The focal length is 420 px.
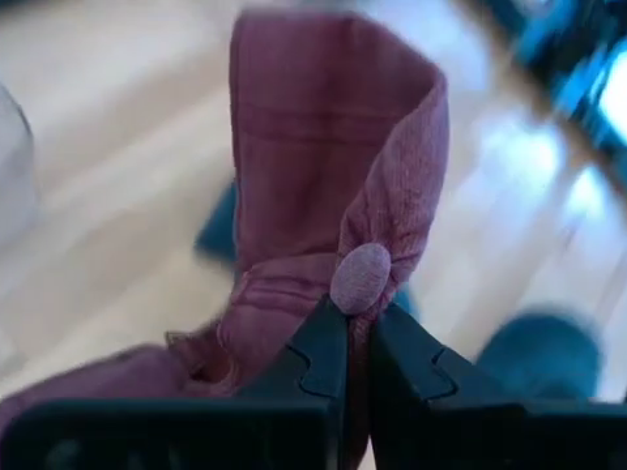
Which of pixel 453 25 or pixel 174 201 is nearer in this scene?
pixel 174 201

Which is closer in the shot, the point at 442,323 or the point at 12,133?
the point at 12,133

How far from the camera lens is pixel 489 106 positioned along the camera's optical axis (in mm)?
572

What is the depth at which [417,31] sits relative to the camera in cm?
55.1

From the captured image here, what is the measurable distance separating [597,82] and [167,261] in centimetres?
65.8

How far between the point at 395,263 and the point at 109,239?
29.0 cm

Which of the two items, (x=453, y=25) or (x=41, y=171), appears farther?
(x=453, y=25)

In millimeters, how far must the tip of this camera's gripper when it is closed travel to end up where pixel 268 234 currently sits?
68

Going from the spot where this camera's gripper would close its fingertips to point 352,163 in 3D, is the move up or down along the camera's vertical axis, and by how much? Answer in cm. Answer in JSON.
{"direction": "up", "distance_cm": 4.5}

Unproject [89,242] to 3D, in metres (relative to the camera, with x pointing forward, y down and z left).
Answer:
(0.319, 0.006, 0.173)

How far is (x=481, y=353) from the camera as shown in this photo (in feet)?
1.490

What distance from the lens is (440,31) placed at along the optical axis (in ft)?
1.873

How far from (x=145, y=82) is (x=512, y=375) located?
0.436 metres

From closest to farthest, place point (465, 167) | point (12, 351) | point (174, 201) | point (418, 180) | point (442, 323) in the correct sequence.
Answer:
point (418, 180) < point (12, 351) < point (174, 201) < point (442, 323) < point (465, 167)

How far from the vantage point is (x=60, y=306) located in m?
0.299

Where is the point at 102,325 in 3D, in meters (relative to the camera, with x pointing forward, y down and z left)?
(0.307, 0.068, 0.157)

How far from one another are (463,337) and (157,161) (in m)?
0.350

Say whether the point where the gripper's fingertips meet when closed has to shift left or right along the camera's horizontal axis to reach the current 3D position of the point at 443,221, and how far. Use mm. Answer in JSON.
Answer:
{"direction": "right", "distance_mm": 140}

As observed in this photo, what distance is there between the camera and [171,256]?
34.2 cm

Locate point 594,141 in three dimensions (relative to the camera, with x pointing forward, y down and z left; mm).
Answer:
(644, -139, -419)

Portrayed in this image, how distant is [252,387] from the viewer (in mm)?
60

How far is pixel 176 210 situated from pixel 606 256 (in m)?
0.575

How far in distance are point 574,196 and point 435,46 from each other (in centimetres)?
28.3

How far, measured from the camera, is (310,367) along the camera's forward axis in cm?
6.6

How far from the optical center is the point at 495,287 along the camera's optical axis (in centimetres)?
48.8

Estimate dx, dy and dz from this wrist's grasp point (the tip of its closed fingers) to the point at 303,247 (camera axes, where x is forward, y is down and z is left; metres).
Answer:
(0.055, -0.015, 0.010)

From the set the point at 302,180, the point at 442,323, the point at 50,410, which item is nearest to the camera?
the point at 50,410
